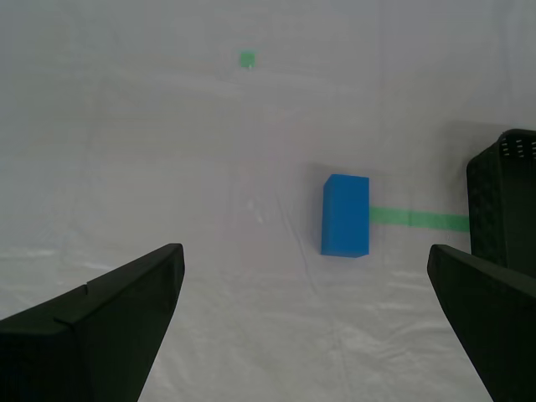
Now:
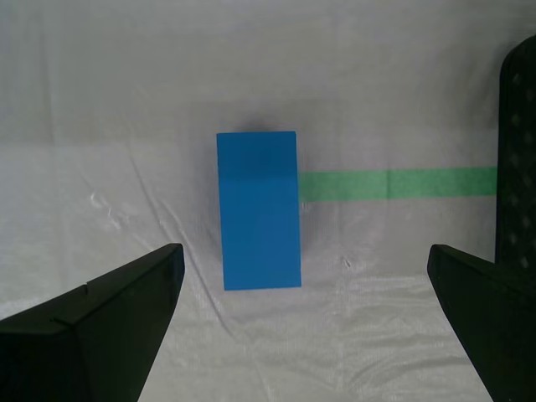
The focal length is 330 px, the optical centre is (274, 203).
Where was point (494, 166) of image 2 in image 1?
[467, 216]
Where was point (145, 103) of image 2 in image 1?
[284, 160]
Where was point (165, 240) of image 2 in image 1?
[286, 232]
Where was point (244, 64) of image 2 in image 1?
[337, 148]
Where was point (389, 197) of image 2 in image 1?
[410, 225]
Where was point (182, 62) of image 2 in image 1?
[306, 143]
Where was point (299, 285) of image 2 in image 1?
[367, 254]
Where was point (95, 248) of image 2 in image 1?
[247, 231]
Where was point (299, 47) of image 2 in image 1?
[364, 144]
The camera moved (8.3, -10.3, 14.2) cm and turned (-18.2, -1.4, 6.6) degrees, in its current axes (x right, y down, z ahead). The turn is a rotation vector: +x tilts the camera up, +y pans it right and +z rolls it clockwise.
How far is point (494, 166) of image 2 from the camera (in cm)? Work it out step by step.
Match in image 1: (467, 216)
Lens distortion: small
With the camera's turn undone = (467, 216) rotated by (18.2, 1.4, -6.6) degrees = (482, 83)
Shift in y = 83 - 166 = -83 px
Pixels from centre = 83 - 203 = -120 px
Depth = (focal length · move down - pixels from centre · move ahead) / shift = (330 · (-10.3) - (-120) · 14.2) / (-83) = (-3399 - (-1704)) / (-83) = -1695 / (-83) = 20.4 cm
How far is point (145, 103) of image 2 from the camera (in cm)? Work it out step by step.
Match in image 1: (284, 160)
Lens distortion: small
With the camera's turn undone = (284, 160) rotated by (18.2, 1.4, -6.6) degrees = (282, 43)
Shift in x = 282 - 145 = 137 px
Pixels from centre = 282 - 274 = 8 px
Depth = (focal length · move right - pixels from centre · move ahead) / shift = (330 · 8.3 - 8 · 14.2) / 137 = (2739 - 113.6) / 137 = 2625.4 / 137 = 19.2 cm
